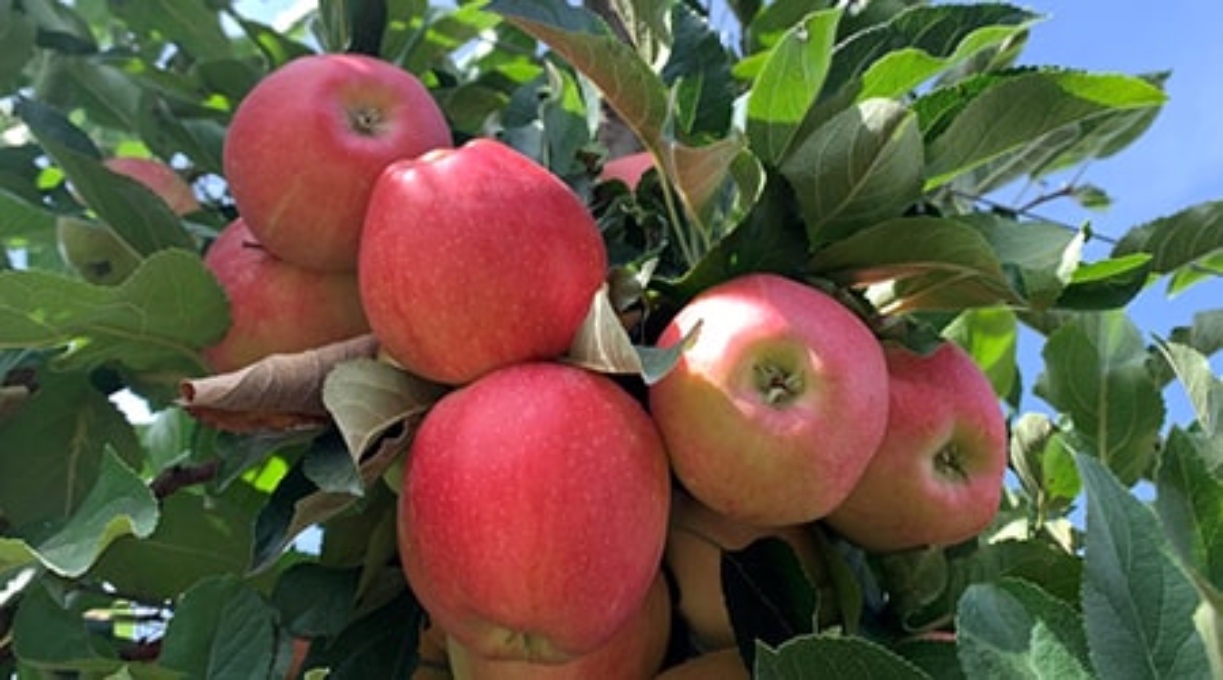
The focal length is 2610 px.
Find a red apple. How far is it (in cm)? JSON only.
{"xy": [534, 512], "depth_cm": 69.7}
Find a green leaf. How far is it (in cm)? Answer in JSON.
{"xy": [1028, 115], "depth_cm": 76.6}
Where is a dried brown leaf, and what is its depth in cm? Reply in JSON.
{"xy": [273, 390], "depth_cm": 74.8}
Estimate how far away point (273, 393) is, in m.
0.748
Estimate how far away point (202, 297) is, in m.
0.819
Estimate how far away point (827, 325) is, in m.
0.725
